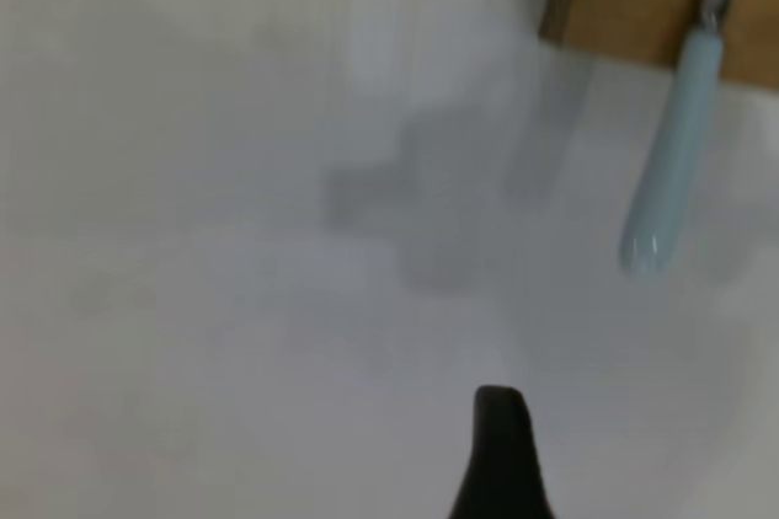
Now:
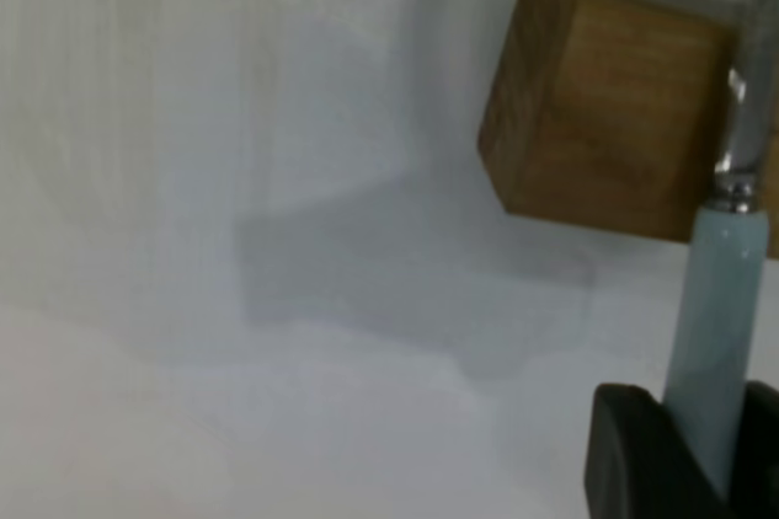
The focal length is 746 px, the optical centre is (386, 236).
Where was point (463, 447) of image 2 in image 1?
[522, 280]
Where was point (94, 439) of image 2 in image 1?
[275, 262]
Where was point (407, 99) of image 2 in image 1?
[490, 22]
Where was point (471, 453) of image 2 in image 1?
[528, 285]
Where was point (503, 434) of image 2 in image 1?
[550, 271]
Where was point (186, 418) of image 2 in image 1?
[337, 248]
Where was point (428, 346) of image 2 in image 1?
[499, 198]
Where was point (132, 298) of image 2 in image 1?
[312, 156]
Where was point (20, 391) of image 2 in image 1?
[234, 222]
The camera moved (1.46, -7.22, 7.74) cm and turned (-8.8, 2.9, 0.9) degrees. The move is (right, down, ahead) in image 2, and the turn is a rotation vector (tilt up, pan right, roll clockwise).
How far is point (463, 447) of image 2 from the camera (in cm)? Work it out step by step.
Match in image 1: (522, 280)
Lens distortion: small
With the camera's turn undone = (522, 280) rotated by (8.8, -2.9, -0.9) degrees = (483, 163)
Parallax in y = 163 - 447 = -284 px
Pixels from centre = 163 - 236 = -73 px
Depth = (focal length × move down - pixels from centre × move ahead) / parallax = (746 × (-7.22) - (-73) × 7.74) / (-284) = (-5386.12 - (-565.02)) / (-284) = -4821.1 / (-284) = 17.0 cm
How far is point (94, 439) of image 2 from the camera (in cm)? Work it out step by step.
Match in image 1: (275, 262)
Lens distortion: small
With the camera's turn undone = (275, 262) rotated by (8.8, -2.9, -0.9) degrees = (235, 149)
Parallax in y = 149 - 439 = -290 px
Pixels from centre = 149 - 236 = -87 px
Depth = (focal length × move down - pixels from centre × move ahead) / parallax = (746 × (-7.22) - (-87) × 7.74) / (-290) = (-5386.12 - (-673.38)) / (-290) = -4712.74 / (-290) = 16.3 cm
